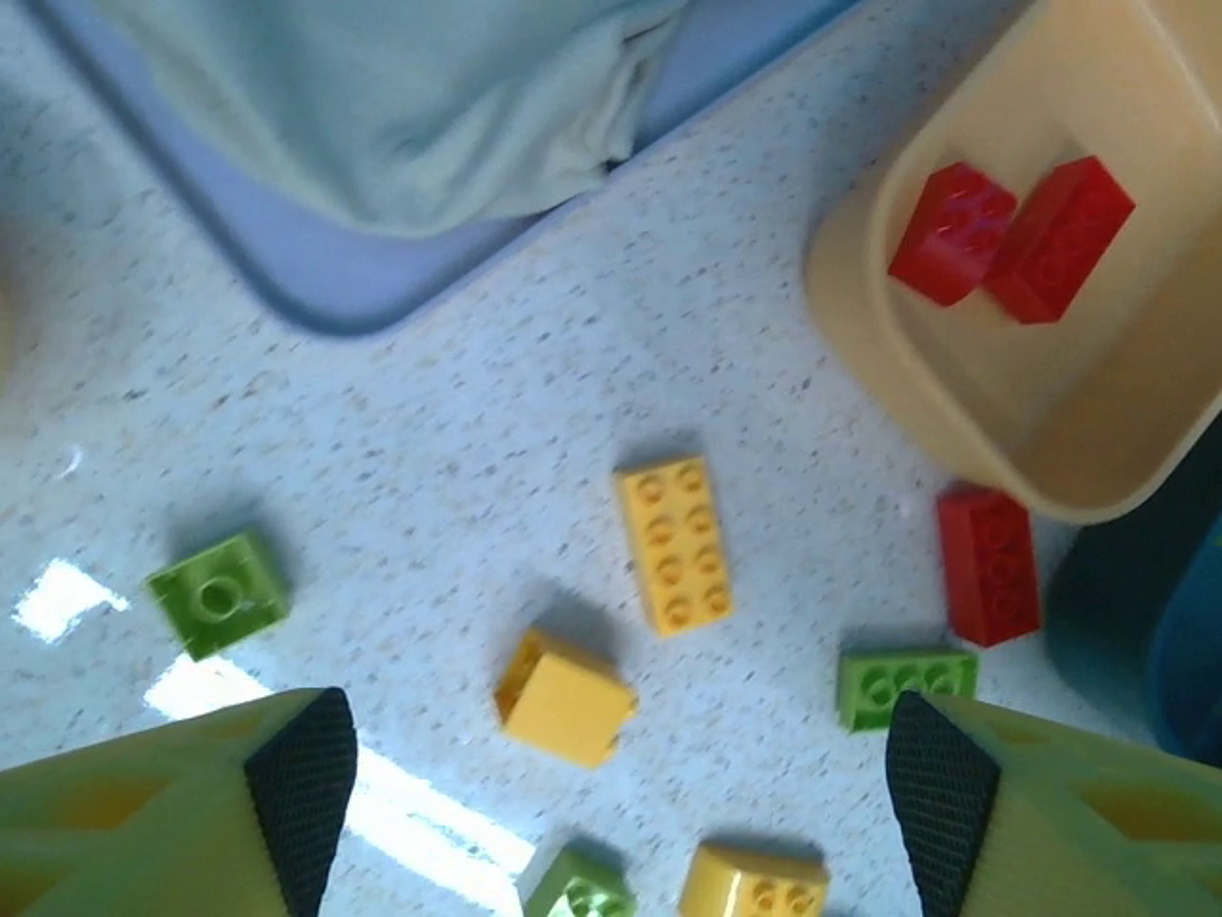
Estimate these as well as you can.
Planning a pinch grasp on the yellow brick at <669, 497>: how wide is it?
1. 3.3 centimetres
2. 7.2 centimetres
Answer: 1
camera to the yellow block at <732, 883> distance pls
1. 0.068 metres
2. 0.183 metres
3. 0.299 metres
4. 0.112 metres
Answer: 3
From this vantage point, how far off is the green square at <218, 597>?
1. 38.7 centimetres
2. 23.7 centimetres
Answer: 2
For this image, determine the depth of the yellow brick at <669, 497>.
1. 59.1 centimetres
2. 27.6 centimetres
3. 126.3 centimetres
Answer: 2
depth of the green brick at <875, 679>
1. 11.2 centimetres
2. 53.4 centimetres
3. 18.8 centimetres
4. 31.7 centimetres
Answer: 4
